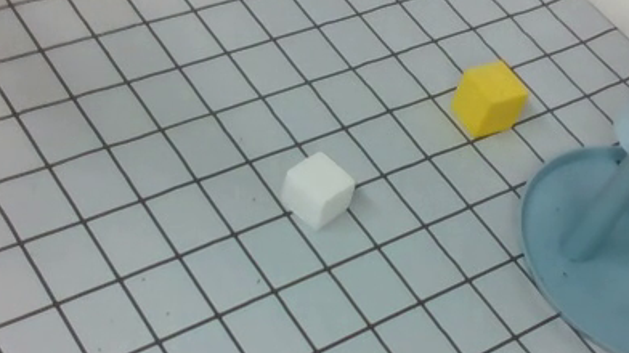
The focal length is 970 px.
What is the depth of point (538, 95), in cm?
72.3
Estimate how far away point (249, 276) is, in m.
0.58
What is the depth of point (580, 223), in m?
0.62
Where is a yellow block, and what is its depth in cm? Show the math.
Location: (490, 100)
Edges: (460, 121), (515, 76)
Apparent size = sqrt((515 - 460)**2 + (121 - 76)**2) = 71 px
Physical size ~ 4.8 cm
Distance = focal length * physical size / apparent size = 970 * 4.8 / 71 = 65.6 cm
